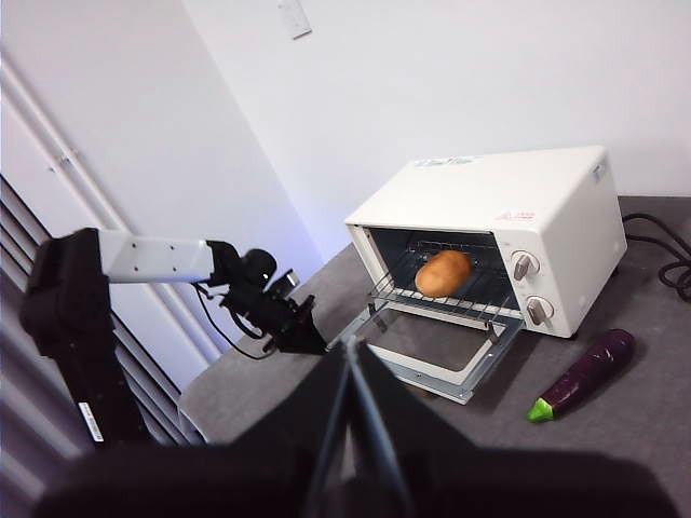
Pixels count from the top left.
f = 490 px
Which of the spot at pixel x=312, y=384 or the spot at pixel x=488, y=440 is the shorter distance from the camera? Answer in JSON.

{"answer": "spot at pixel x=312, y=384"}

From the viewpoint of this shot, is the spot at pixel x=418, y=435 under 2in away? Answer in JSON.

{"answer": false}

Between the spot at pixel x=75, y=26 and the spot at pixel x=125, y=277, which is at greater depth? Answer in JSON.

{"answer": "spot at pixel x=75, y=26"}

